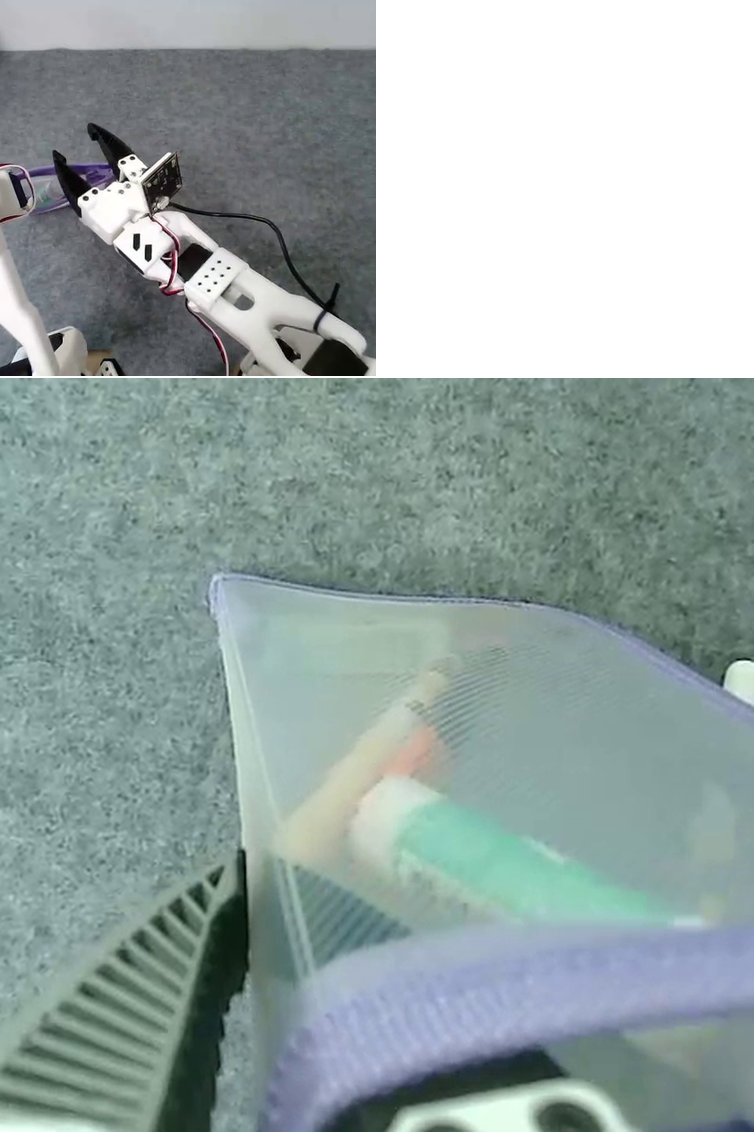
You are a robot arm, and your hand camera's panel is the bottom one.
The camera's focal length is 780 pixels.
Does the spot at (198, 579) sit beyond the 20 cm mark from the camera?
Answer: yes
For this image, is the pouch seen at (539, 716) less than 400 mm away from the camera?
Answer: yes
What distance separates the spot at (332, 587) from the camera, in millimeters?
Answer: 274 mm
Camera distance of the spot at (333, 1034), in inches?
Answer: 3.5 in
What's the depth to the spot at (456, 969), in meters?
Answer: 0.095 m
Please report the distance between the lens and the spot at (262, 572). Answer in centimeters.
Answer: 27.2 cm
